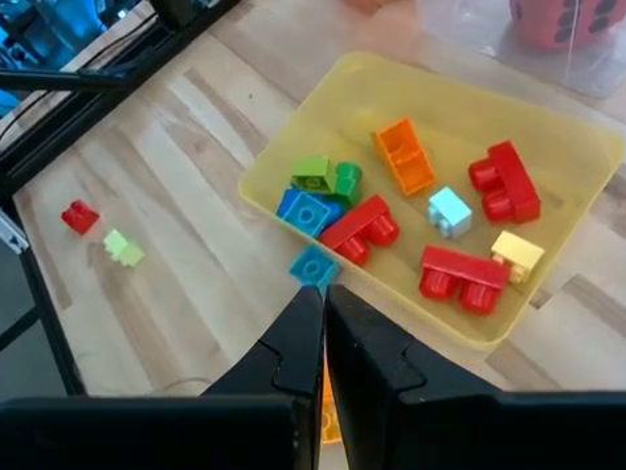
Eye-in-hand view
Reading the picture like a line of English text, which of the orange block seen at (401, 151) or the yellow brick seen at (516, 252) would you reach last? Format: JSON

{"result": "the yellow brick"}

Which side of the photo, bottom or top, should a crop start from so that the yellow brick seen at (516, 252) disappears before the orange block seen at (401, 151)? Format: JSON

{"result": "bottom"}

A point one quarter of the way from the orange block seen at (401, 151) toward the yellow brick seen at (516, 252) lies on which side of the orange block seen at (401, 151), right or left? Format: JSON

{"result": "right"}

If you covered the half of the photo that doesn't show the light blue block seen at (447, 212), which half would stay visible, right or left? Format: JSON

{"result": "right"}

